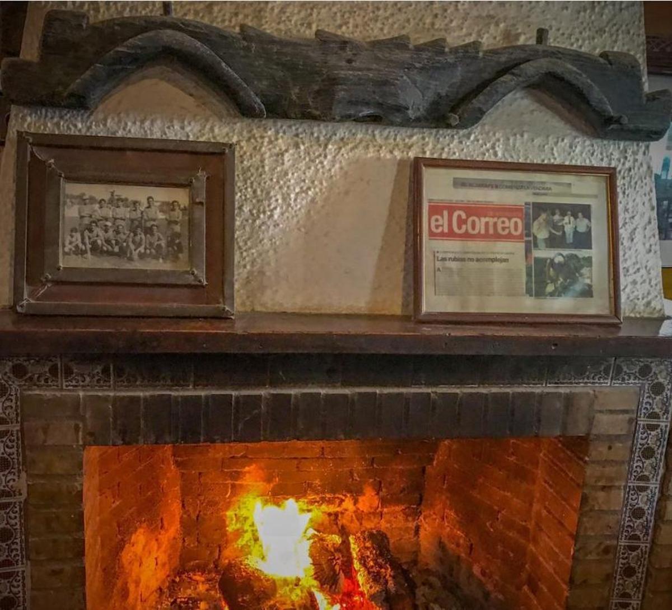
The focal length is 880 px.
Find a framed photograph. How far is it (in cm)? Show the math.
Location: (123, 226)
Edges: (16, 218), (232, 236)
Size in the image = sqrt((232 - 16)^2 + (236 - 218)^2) = 217 px
Actual size: about 43.2 cm
Distance from the camera = focal length * actual size / size in the image = 880 * 43.2 / 217 = 175.2 cm
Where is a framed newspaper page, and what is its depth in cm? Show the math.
Location: (515, 242)
Edges: (414, 232), (616, 252)
Size in the image = sqrt((616 - 414)^2 + (252 - 232)^2) = 203 px
Actual size: about 42.8 cm
Distance from the camera = focal length * actual size / size in the image = 880 * 42.8 / 203 = 185.5 cm
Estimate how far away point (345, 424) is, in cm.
179.2
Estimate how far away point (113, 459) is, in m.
1.937
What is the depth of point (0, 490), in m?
1.736
